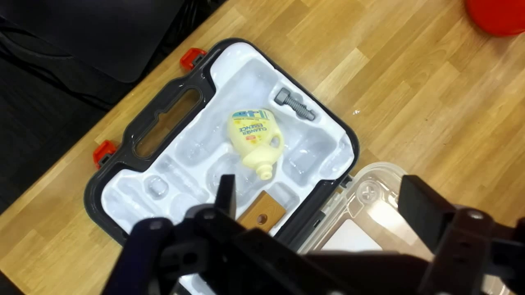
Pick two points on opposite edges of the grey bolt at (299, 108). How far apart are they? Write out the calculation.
True size ≈ 5.5 cm
Endpoints: (278, 93), (313, 119)
Apparent size = √((313 − 278)² + (119 − 93)²) = 44 px
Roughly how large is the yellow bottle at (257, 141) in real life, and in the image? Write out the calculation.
True size ≈ 8.1 cm
Endpoints: (243, 110), (272, 173)
Apparent size = √((272 − 243)² + (173 − 110)²) = 69 px
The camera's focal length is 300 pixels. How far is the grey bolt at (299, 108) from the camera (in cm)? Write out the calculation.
Distance from the camera = focal length × true size ÷ apparent size = 300 × 5.5 ÷ 44 = 37.5 cm
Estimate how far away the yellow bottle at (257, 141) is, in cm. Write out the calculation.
Distance from the camera = focal length × true size ÷ apparent size = 300 × 8.1 ÷ 69 = 35.2 cm
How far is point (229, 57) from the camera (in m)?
0.360
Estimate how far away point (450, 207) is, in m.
0.128
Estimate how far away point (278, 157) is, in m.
0.345
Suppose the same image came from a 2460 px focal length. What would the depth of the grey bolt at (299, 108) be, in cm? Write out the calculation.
Distance from the camera = focal length × true size ÷ apparent size = 2460 × 5.5 ÷ 44 = 307.5 cm
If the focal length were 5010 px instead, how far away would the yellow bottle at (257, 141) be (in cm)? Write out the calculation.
Distance from the camera = focal length × true size ÷ apparent size = 5010 × 8.1 ÷ 69 = 588.1 cm
